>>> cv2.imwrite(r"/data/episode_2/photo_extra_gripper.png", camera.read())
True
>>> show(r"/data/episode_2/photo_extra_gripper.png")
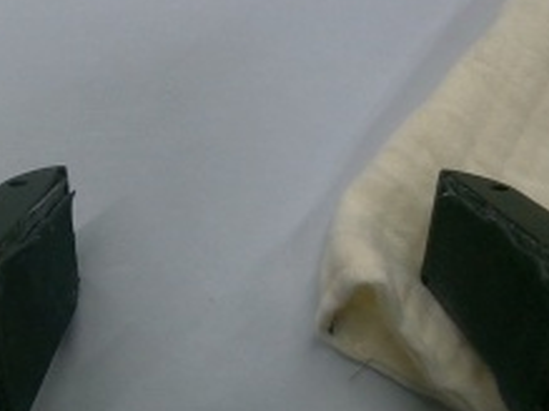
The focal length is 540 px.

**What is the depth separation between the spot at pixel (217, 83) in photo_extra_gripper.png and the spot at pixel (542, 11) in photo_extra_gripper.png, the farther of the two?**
2.1 cm, approximately.

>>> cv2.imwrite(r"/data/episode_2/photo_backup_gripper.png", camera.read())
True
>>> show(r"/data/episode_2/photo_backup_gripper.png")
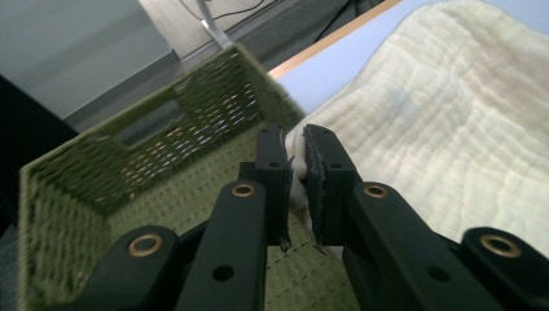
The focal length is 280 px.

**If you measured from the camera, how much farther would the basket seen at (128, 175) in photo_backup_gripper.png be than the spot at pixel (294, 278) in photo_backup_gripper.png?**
7.8 cm farther.

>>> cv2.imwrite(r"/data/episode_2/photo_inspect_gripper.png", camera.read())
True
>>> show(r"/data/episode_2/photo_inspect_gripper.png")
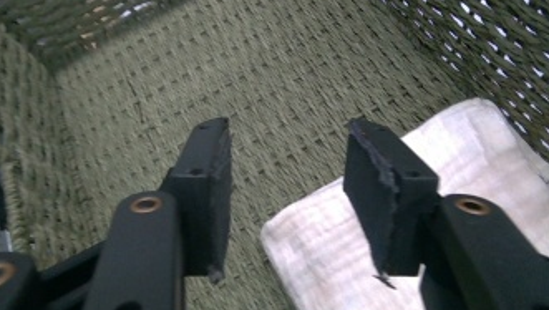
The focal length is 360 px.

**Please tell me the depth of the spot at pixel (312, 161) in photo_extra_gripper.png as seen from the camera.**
Looks like 12.0 cm.

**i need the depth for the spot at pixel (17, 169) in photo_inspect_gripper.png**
Roughly 18.2 cm from the viewpoint.

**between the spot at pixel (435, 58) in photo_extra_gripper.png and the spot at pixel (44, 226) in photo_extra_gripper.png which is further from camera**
Farther: the spot at pixel (435, 58) in photo_extra_gripper.png

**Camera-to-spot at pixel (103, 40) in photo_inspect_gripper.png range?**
The spot at pixel (103, 40) in photo_inspect_gripper.png sits about 29.1 cm away.

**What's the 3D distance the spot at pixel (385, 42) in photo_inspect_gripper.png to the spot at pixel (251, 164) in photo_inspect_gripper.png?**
About 12.3 cm, straight-line.

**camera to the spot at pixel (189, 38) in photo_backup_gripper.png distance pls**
170.9 cm.

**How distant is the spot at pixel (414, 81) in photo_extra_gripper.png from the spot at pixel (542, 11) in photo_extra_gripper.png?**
It's about 4.3 cm.

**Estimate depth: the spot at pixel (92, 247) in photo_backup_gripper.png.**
Close to 29.9 cm.

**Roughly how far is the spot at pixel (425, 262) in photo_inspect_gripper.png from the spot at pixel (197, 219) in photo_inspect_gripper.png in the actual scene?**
Around 5.0 cm.

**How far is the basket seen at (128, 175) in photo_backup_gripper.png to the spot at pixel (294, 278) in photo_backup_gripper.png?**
It's about 23.3 cm.

